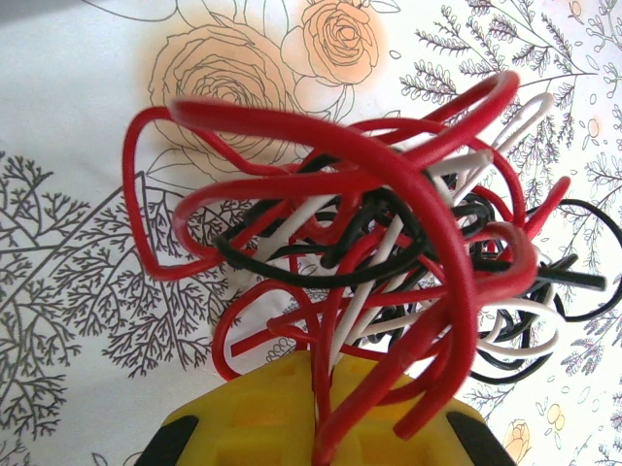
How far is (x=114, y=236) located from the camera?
85mm

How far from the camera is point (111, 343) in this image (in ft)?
0.275

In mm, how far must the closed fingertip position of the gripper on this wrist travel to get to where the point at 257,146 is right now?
60

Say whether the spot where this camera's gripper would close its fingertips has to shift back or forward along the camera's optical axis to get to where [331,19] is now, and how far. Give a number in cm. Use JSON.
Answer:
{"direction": "forward", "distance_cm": 1.8}

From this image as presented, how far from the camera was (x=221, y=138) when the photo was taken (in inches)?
3.79

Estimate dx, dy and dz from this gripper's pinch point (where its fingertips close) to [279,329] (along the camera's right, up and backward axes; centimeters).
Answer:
(-1.1, 1.0, -0.1)

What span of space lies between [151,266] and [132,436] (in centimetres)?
3.9

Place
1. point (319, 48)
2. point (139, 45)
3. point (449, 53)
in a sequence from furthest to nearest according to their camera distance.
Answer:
point (449, 53), point (319, 48), point (139, 45)

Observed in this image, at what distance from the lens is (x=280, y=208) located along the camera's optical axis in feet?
0.259

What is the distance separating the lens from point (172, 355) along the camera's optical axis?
9.0 centimetres

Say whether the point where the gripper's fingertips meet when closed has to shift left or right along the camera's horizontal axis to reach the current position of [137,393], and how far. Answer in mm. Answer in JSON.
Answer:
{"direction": "left", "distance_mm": 42}

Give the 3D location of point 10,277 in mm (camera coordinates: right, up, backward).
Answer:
(-62, -9, -76)

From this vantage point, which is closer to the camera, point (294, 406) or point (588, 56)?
point (294, 406)

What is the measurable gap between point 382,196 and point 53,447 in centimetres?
8.5

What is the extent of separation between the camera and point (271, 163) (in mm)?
102

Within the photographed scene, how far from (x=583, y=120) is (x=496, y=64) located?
0.062 meters

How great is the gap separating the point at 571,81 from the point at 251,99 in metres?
0.153

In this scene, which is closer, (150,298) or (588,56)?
(150,298)

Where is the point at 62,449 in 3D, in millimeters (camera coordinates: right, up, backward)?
(-53, -46, -79)

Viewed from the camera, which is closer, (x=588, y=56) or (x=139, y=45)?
(x=139, y=45)

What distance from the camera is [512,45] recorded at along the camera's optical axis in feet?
0.493

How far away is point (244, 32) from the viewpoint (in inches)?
3.91

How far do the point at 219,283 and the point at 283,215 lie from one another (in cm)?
2.8

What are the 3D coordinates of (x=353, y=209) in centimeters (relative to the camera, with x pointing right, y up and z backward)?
(0.7, 0.5, -7.0)

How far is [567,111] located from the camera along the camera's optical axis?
0.547 feet

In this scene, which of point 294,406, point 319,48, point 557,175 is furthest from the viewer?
point 557,175
